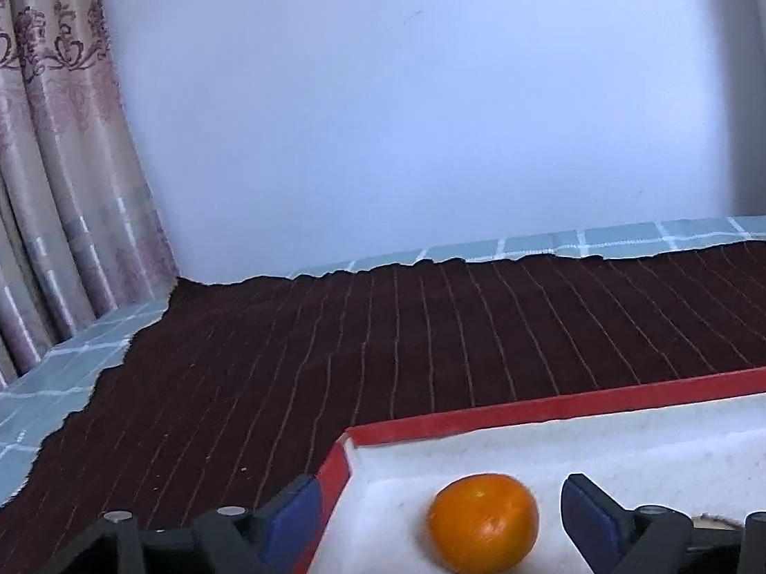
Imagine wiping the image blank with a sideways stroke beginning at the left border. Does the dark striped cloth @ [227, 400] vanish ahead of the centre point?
yes
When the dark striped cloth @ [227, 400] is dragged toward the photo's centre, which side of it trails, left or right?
left
